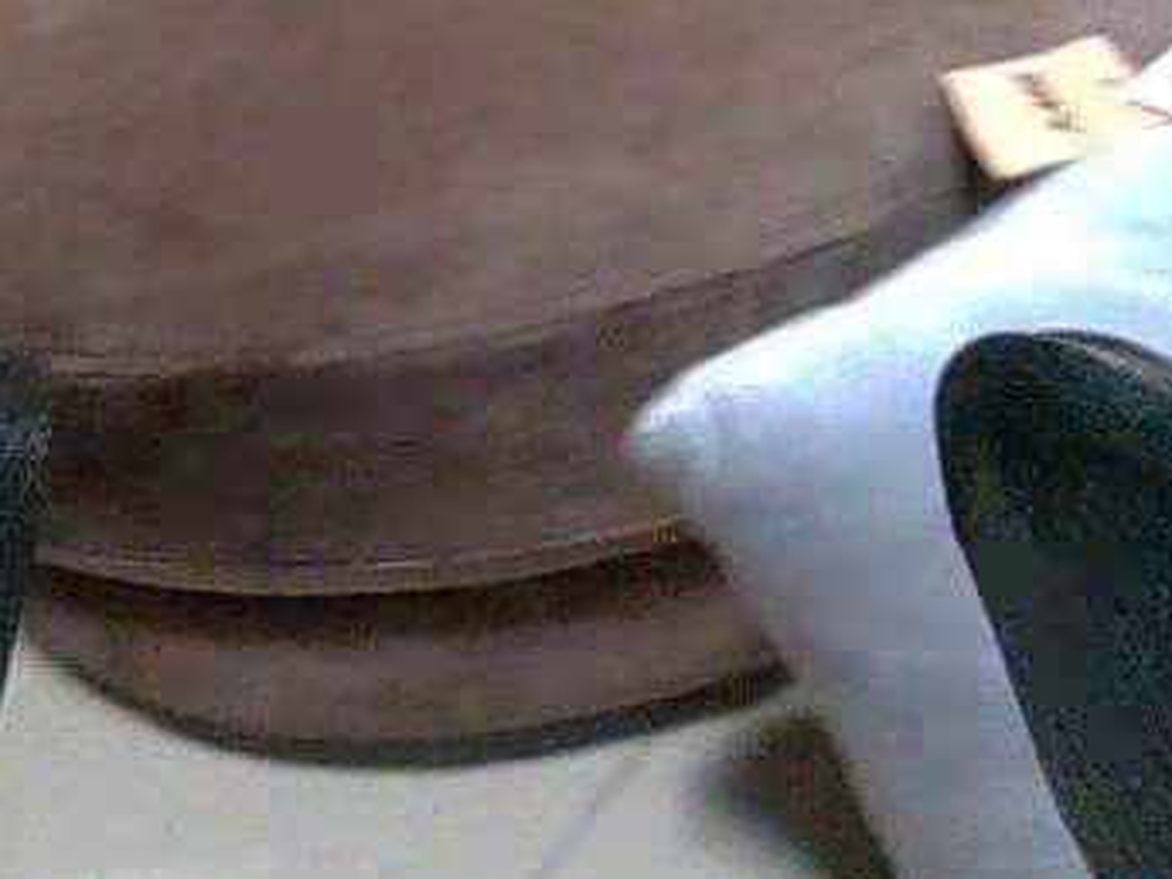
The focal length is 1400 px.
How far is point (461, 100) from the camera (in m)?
0.44
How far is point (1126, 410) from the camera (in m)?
0.08
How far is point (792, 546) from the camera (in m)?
0.37
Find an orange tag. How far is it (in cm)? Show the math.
Position in the image: (1054, 107)
Edges: (961, 133), (1129, 77)
Size in pixels = √((1129 - 961)² + (133 - 77)²) = 177 px
Actual size ≈ 5.0 cm
Depth = focal length × actual size / size in pixels = 1400 × 5.0 / 177 = 39.5 cm
